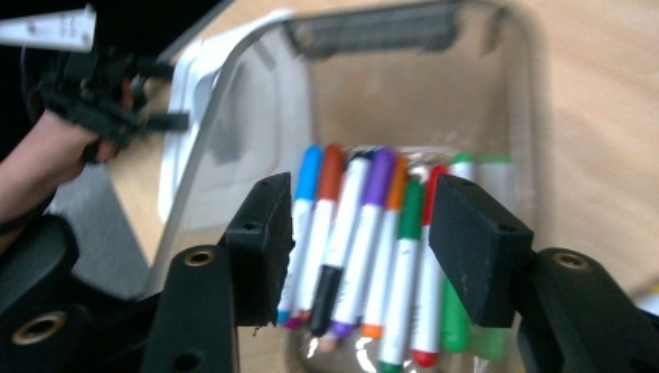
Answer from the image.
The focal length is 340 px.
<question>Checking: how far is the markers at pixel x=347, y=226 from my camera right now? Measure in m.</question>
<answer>0.250</answer>
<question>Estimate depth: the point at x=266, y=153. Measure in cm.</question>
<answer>31.3</answer>
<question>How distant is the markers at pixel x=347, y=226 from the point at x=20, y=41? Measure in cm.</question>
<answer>31.0</answer>
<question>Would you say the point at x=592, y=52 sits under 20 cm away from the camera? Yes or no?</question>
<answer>no</answer>
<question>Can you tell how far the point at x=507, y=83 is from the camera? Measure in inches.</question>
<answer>5.7</answer>
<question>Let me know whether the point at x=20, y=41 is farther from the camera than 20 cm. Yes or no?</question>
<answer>yes</answer>
